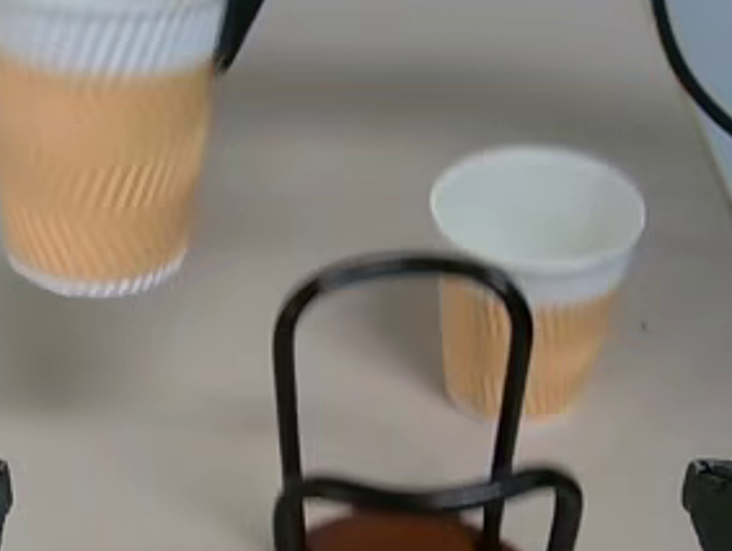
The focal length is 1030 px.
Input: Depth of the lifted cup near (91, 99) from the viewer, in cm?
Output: Depth: 25.9 centimeters.
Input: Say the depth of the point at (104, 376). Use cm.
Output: Somewhere near 40.9 centimeters.
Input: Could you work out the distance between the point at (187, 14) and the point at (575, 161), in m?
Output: I'd say 0.178 meters.
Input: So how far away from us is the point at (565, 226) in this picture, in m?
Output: The point at (565, 226) sits about 0.394 meters away.
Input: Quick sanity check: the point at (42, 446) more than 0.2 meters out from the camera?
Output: yes
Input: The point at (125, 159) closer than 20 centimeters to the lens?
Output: no
